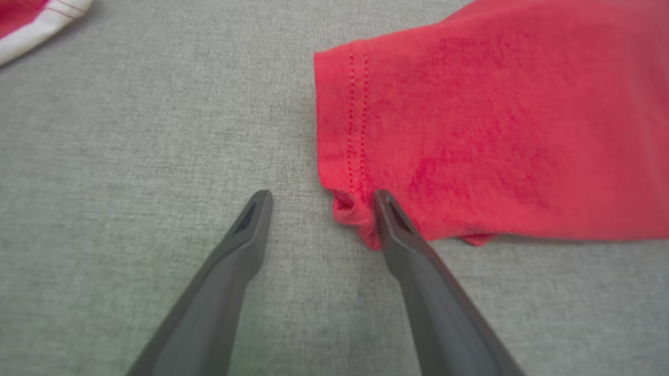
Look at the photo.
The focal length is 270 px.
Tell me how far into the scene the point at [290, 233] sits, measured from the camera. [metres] 0.100
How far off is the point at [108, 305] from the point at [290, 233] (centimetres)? 6.4
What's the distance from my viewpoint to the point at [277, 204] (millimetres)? 104
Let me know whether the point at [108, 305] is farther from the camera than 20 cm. No.
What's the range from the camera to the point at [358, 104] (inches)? 3.9
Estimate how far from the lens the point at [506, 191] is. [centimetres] 10.1
